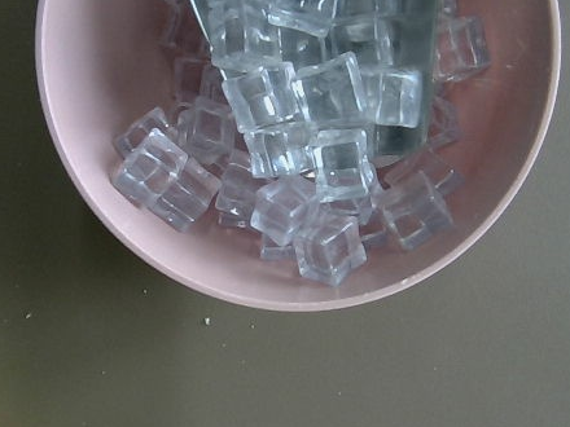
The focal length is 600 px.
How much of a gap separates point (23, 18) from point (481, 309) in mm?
299

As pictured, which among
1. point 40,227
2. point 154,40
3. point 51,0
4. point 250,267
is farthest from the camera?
point 40,227

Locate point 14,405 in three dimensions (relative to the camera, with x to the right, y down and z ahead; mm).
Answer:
(-152, 108, 331)

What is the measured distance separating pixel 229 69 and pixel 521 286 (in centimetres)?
21.0

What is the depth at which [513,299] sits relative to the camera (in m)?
0.342

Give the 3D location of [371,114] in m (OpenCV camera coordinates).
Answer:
(0.034, -0.039, 0.239)

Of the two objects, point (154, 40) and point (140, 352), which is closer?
point (154, 40)

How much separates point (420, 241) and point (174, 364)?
0.160m

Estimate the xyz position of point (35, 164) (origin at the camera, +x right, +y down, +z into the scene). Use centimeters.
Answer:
(-13.7, -2.7, 32.4)

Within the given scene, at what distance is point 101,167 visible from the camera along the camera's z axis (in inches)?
9.97

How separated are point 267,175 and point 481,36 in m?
0.119

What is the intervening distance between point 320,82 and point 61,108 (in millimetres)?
103

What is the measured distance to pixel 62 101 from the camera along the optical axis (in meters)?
0.235

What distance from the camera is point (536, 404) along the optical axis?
346 millimetres

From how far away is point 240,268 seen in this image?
26.6 cm

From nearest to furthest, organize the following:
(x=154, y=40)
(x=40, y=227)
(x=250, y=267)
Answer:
(x=250, y=267), (x=154, y=40), (x=40, y=227)

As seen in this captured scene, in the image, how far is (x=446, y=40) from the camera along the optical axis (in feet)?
0.905

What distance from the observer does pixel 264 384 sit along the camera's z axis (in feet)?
1.109

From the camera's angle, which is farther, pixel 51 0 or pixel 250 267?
pixel 250 267

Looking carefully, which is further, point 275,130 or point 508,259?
point 508,259

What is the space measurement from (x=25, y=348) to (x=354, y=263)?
7.72 inches

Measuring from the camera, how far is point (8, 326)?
0.328m

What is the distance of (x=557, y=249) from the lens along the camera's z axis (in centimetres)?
34.2
